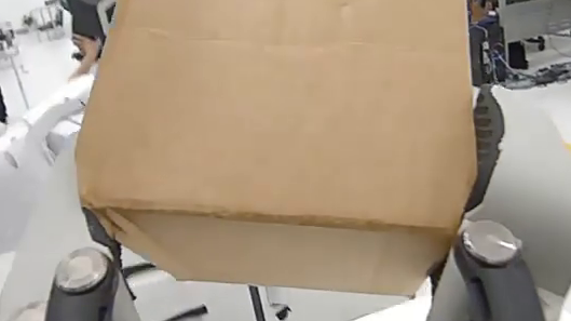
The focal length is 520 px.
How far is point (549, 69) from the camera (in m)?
3.756
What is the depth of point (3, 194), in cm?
49.1
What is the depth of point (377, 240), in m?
0.099
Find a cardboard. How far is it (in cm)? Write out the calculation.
Pixel: (280, 123)
Edge pixels: (92, 93), (469, 106)
Span in pixels = √((469 − 92)² + (106 − 93)²) = 377 px
Physical span ≈ 7.6 cm
Distance from the camera = focal length × physical span / span in pixels = 520 × 7.6 / 377 = 10.5 cm
